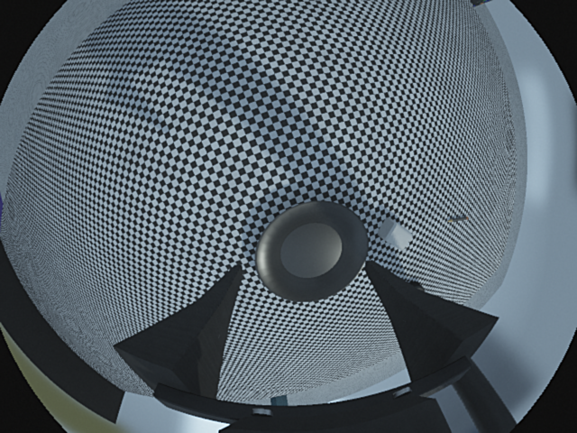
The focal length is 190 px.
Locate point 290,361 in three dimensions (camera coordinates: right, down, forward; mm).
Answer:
(5, 327, 349)

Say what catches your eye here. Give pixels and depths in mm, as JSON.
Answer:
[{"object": "plug", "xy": [394, 234], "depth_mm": 233}, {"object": "pencil", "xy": [458, 218], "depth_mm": 276}, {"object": "plate", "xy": [311, 251], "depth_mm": 250}]

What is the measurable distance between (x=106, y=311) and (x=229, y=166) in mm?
433

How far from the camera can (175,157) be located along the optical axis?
7.51 inches

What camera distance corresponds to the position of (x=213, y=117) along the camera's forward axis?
18.3cm

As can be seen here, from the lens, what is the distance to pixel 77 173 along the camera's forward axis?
0.164 meters

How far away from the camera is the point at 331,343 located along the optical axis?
0.341 m

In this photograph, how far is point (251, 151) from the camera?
0.664 ft

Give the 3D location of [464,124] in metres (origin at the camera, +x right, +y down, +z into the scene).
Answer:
(0.327, -0.171, 0.219)

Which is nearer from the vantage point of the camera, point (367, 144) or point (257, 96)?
point (257, 96)

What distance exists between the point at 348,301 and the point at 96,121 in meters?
0.494

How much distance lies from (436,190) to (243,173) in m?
0.302

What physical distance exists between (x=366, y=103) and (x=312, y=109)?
0.239ft

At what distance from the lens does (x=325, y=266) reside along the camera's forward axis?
261 millimetres

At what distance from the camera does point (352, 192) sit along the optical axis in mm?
234

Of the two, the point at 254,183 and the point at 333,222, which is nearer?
the point at 254,183

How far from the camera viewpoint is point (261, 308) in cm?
27.9

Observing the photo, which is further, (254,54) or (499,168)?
(499,168)
